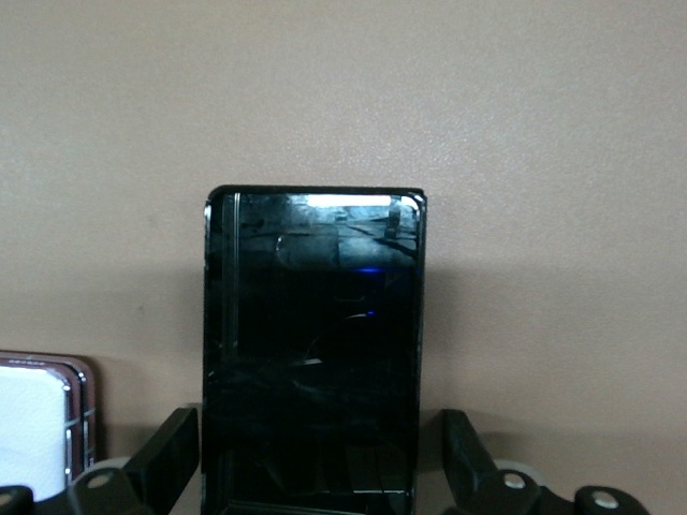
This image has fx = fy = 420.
I'd like the distance from the camera to the surface at 380,409.
(a) 111.3 centimetres
(b) 54.0 centimetres
(c) 26.2 centimetres
(d) 12.7 centimetres
d
I'd like the distance from the camera to the long black phone at 315,354.
(a) 6.1 centimetres
(b) 12.7 centimetres
b
I'd like the distance from the camera to the pale lilac-white phone at 38,424.
(a) 6.2 centimetres
(b) 13.3 centimetres
b
I'd like the distance from the camera to the surface at 612,395.
(a) 60.1 centimetres
(b) 13.7 centimetres
(c) 28.7 centimetres
(d) 125.7 centimetres
b
I'd like the distance from the camera to the surface at 469,293.
(a) 13.8 centimetres
(b) 29.2 centimetres
a
I'd like the distance from the camera to the surface at 309,16.
(a) 20.4 centimetres
(b) 13.5 centimetres
(c) 8.9 centimetres
(d) 5.8 centimetres
b
